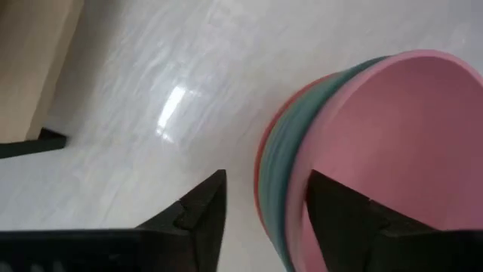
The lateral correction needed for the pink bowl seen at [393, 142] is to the right.
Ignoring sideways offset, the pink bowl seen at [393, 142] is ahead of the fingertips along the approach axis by 5.8 centimetres.
